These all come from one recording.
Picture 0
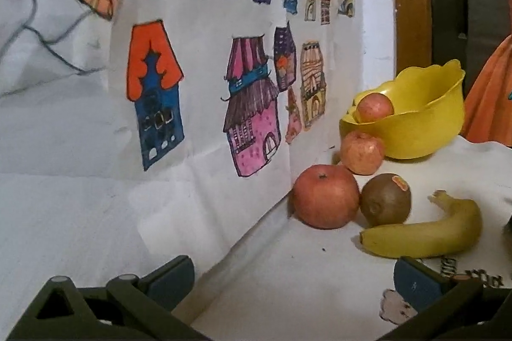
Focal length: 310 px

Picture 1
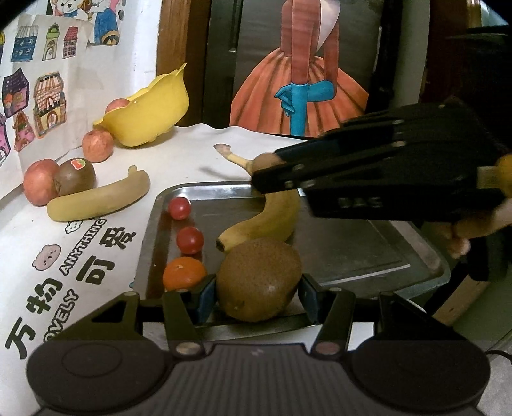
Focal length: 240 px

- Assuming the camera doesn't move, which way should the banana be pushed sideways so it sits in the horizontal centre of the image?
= right
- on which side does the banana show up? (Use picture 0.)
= right
